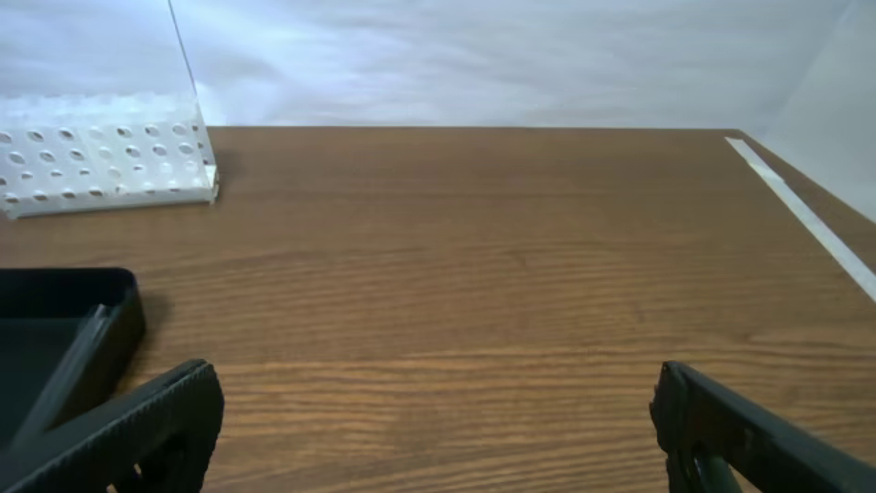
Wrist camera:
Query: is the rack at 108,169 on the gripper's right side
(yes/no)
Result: no
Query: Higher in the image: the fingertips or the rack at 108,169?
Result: the rack at 108,169
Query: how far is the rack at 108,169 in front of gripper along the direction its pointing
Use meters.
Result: 0.29 meters
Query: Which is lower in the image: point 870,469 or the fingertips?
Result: point 870,469
